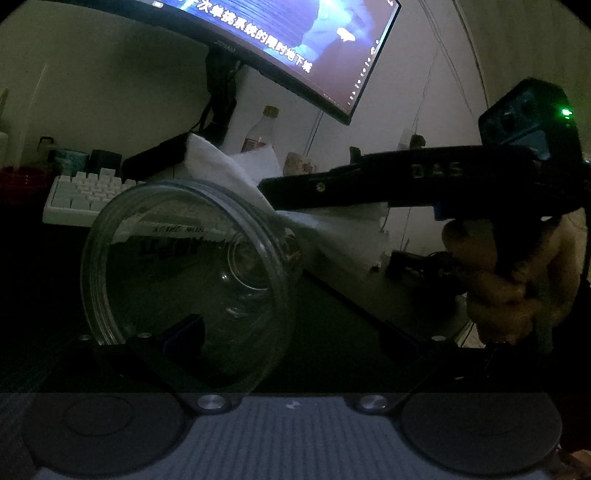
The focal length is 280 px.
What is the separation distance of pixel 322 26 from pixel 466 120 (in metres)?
1.555

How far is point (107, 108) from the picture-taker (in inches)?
15.23

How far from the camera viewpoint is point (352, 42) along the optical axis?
1.277 ft

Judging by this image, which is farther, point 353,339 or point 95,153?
point 95,153

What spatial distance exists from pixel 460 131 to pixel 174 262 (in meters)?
1.808

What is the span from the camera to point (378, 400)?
0.058m

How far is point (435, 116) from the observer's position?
111.7 centimetres

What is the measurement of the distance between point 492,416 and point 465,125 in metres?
1.905

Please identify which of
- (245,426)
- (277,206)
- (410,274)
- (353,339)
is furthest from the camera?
(410,274)

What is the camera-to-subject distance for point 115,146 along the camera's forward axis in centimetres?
43.7

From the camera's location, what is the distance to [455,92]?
3.761 feet

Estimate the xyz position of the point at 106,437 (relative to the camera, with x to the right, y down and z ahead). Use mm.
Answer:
(-39, 38, 38)

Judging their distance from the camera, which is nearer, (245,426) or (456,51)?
(245,426)

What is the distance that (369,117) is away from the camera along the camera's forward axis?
85.4cm

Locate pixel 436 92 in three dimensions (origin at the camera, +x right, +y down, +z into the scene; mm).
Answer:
(688, -785, 1035)

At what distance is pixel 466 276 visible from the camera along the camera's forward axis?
14.6 cm

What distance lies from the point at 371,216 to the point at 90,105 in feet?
1.784

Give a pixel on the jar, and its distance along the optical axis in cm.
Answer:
(184,284), 14.8 cm
